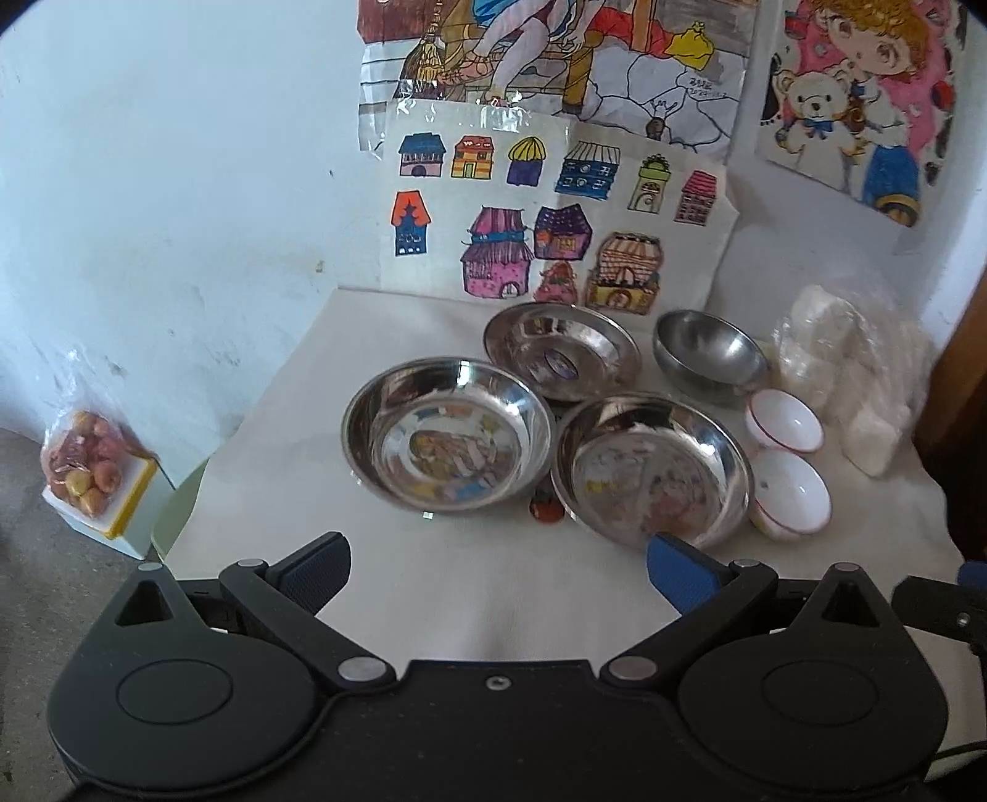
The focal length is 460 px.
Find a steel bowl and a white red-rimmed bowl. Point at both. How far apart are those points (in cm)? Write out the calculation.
Steel bowl: pixel (447, 432), depth ≈ 39.0 cm
White red-rimmed bowl: pixel (793, 505), depth ≈ 35.8 cm
Gap in the image plane ≈ 32.1 cm
Depth gap = 39.0 - 35.8 = 3.2 cm
Distance = sqrt(gap in the image plane^2 + depth gap^2) = sqrt(32.1^2 + 3.2^2) = 32.3 cm
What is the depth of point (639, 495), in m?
0.350
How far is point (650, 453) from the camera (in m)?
0.380
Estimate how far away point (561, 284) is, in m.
0.508
